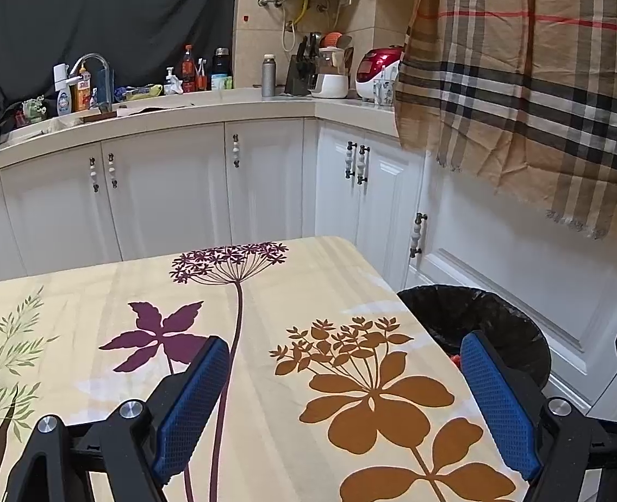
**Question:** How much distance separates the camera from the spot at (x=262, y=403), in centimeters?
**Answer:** 25.6cm

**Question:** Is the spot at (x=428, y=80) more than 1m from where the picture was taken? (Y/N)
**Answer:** N

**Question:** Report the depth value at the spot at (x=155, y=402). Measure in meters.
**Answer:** 0.078m

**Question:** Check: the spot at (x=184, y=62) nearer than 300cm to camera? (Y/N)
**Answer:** Y

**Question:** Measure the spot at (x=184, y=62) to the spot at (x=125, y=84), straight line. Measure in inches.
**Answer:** 12.3in

